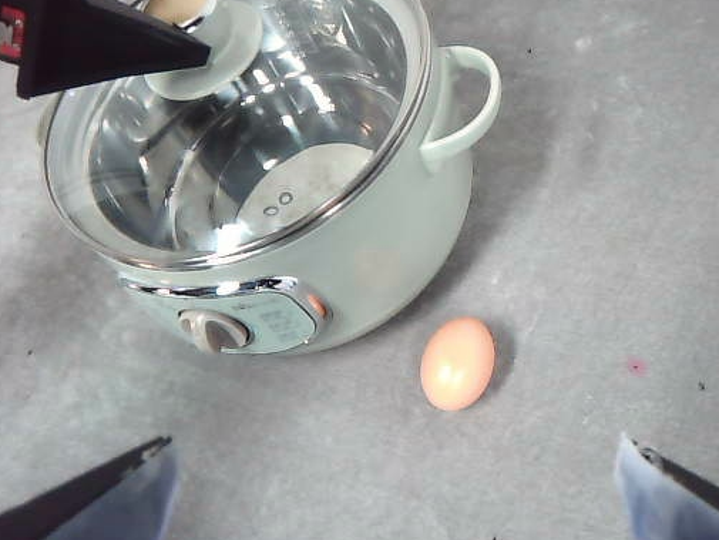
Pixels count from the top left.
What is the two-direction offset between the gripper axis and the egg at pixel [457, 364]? right: 28 mm; down: 81 mm
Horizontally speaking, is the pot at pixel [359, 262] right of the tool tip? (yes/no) no
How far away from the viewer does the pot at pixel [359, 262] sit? 354 mm
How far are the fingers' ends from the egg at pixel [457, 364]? 240 mm
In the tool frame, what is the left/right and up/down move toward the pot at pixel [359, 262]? left: 28 mm; down: 21 mm
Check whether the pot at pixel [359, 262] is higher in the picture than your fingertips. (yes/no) yes
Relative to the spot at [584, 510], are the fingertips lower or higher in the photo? higher
